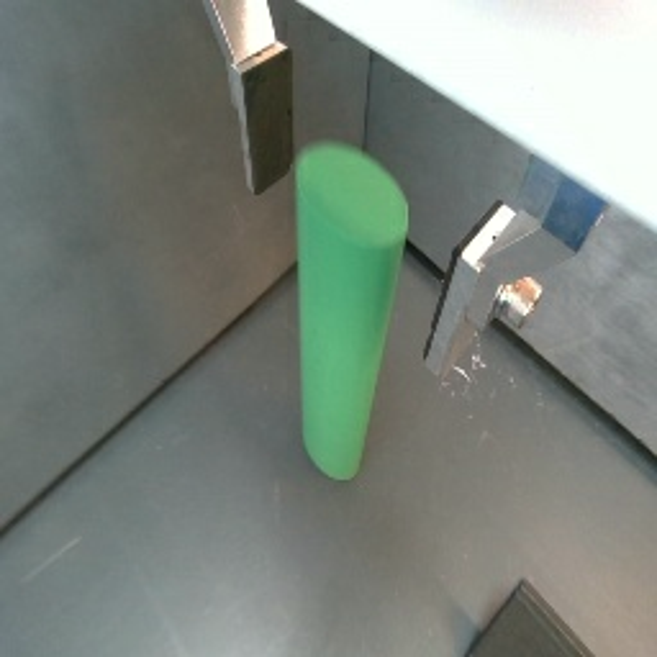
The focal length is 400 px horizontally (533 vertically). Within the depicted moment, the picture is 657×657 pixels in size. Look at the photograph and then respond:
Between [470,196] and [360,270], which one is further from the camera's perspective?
[470,196]

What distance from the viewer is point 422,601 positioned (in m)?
0.215

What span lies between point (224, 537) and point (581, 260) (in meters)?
0.260

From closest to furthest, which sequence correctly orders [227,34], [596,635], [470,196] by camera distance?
1. [227,34]
2. [596,635]
3. [470,196]

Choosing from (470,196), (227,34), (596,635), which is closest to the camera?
(227,34)

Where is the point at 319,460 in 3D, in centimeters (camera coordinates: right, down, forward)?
(-0.1, 5.6, 23.3)

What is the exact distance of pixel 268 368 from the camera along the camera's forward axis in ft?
0.907

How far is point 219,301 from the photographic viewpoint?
10.93 inches

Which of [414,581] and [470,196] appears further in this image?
[470,196]

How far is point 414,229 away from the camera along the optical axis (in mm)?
318

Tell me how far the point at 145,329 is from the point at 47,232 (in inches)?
2.58

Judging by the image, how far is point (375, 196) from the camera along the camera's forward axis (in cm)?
13.0

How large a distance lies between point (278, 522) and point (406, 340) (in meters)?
0.130

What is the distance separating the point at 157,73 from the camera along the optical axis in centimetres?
24.8

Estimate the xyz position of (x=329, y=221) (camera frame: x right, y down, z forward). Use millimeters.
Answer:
(3, -25, 123)

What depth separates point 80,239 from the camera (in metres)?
0.229

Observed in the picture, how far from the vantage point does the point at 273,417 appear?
0.260 meters

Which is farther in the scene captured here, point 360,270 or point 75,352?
point 75,352

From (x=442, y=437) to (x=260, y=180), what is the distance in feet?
0.588

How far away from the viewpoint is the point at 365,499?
23.9 cm

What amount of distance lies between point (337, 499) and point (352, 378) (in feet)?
0.301

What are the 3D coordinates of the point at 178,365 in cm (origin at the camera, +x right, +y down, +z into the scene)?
(-9.4, 1.7, 26.5)

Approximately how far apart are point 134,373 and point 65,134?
0.109 m
